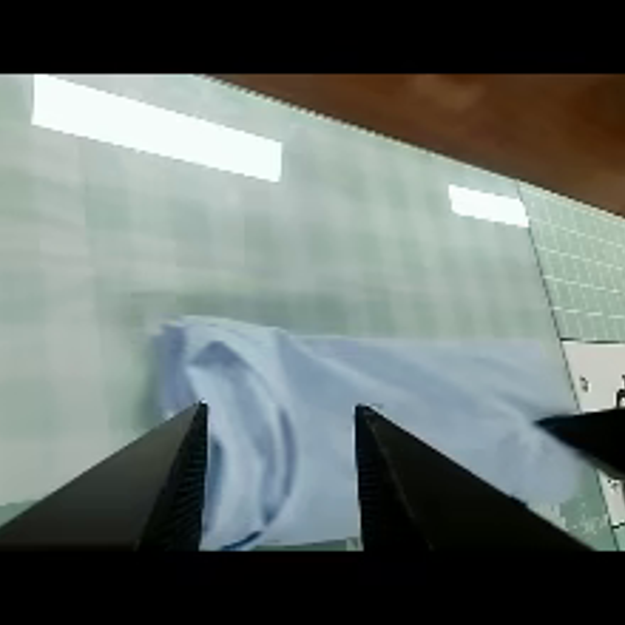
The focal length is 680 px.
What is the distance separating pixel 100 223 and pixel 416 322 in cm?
38.4

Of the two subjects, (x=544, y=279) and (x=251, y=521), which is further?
(x=544, y=279)

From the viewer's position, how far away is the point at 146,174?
1.882 feet

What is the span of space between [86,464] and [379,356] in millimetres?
343

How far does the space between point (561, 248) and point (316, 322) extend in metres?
0.61

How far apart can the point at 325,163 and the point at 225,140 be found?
13.6 centimetres

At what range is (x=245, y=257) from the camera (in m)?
0.62

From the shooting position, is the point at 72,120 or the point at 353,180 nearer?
the point at 72,120

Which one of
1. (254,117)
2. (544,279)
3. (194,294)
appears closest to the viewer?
(194,294)

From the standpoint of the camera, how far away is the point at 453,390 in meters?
0.79

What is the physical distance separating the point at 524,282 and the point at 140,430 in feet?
2.18

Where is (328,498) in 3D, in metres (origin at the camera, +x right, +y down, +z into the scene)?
(0.014, 0.165, 0.602)

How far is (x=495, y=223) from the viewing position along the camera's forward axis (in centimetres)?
98.0

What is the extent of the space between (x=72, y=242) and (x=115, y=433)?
0.478ft

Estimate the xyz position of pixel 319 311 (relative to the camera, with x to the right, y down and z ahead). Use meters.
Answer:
(0.007, -0.001, 0.671)

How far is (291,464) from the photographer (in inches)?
23.00

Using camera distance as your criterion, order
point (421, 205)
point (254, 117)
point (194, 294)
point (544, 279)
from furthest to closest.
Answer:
1. point (544, 279)
2. point (421, 205)
3. point (254, 117)
4. point (194, 294)

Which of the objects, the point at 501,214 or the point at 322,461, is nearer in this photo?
the point at 322,461

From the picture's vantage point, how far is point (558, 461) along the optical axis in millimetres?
901

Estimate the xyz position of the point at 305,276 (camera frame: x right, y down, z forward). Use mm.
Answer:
(-7, -35, 671)

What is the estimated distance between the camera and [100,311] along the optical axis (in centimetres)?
50.4

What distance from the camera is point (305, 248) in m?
0.68

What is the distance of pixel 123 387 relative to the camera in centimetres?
49.6
